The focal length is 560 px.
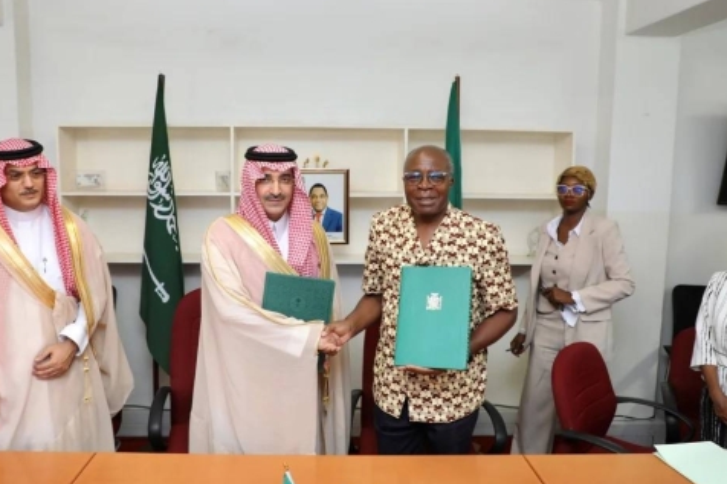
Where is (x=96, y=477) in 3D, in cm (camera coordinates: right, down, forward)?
(-74, 65, 151)

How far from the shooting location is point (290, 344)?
6.57 feet

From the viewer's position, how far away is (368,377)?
8.59 feet

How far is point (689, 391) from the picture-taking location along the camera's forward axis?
10.3ft

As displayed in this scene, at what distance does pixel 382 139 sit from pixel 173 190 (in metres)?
1.46

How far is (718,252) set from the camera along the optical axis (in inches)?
166

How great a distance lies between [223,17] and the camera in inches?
145

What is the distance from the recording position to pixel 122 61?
3.66 metres

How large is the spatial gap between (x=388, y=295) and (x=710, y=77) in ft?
11.2

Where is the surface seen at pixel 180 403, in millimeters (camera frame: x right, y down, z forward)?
(-839, 743, 2523)

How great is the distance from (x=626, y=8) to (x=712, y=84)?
92 centimetres

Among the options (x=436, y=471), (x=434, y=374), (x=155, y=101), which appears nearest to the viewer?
(x=436, y=471)

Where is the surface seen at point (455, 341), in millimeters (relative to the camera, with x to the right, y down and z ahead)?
(285, 308, 1761)

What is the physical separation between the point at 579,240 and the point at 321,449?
1.81 metres

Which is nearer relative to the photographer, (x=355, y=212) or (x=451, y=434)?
(x=451, y=434)

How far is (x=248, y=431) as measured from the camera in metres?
2.12

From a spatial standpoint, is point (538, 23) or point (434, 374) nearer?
point (434, 374)

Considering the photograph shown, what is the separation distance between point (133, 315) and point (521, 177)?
293cm

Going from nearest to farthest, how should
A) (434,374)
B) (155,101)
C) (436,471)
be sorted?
(436,471) → (434,374) → (155,101)

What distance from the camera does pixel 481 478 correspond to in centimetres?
160

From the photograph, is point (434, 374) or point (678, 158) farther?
point (678, 158)

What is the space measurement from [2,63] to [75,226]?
6.66 feet

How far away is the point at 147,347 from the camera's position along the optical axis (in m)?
3.82
